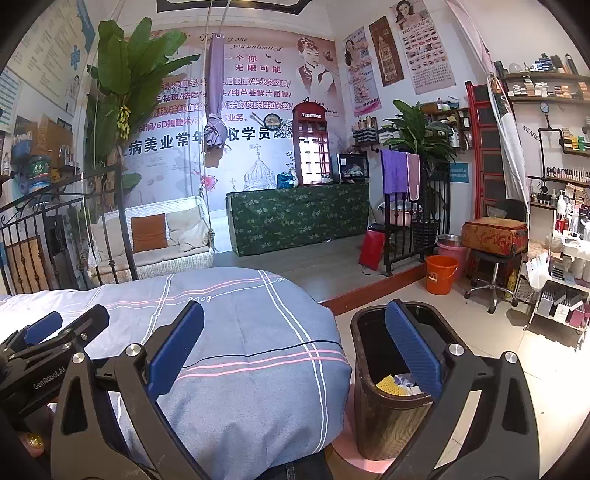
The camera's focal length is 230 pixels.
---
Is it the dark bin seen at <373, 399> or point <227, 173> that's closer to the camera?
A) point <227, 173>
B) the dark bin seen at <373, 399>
B)
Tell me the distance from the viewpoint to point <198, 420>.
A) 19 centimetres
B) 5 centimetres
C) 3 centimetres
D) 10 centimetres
A)
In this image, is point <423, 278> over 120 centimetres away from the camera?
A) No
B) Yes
B)
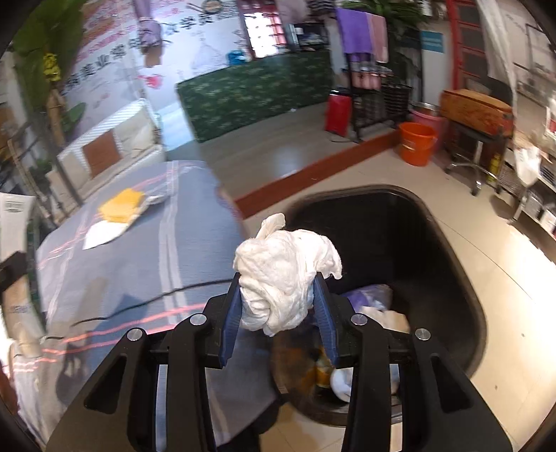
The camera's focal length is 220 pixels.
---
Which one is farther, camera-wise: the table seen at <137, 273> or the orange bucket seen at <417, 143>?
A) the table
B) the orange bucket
B)
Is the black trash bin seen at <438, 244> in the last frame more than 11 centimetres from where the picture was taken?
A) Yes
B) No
A)
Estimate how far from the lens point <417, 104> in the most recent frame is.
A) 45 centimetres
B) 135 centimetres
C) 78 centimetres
B)
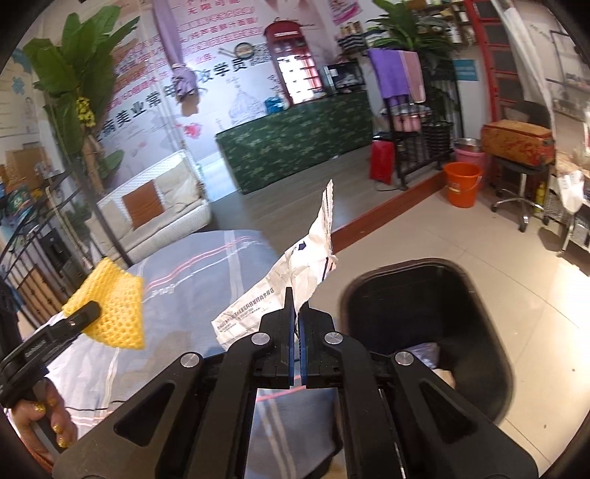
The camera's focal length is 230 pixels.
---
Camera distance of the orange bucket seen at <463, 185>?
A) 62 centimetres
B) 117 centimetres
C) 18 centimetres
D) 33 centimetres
B)
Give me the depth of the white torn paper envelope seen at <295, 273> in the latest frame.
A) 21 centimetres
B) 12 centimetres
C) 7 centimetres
B)
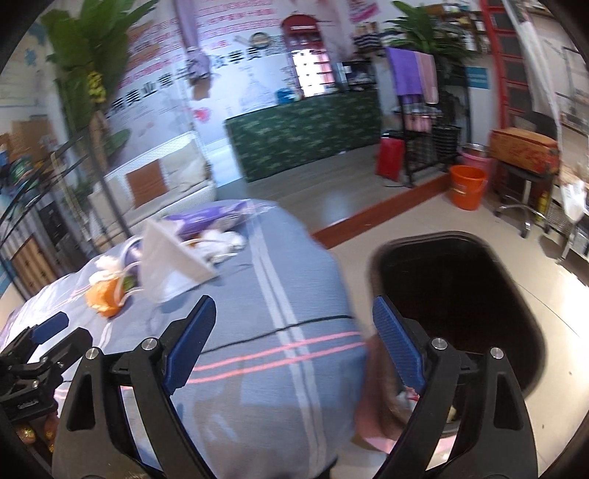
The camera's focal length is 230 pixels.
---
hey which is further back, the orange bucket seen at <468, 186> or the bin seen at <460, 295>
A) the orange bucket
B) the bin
A)
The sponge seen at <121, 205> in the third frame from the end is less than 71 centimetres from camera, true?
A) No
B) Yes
B)
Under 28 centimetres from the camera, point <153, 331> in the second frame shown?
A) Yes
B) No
A)
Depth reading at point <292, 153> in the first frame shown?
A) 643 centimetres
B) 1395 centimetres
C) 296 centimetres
C)
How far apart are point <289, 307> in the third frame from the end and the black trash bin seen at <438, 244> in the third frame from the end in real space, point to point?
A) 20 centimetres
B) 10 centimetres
A)
